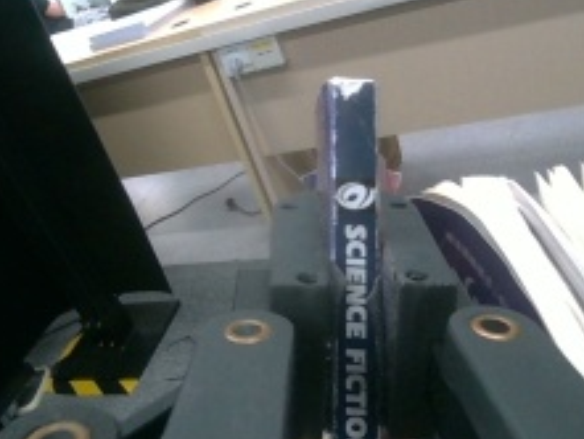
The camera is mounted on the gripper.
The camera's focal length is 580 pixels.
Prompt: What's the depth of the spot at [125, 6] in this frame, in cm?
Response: 173.3 centimetres

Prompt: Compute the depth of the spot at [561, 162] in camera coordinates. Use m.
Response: 1.770 metres

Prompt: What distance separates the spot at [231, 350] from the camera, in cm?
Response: 6.7 centimetres

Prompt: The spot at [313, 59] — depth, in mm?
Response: 1450 millimetres

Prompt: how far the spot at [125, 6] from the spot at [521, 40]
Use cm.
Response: 115.0 centimetres

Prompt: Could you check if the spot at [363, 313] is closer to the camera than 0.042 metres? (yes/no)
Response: no

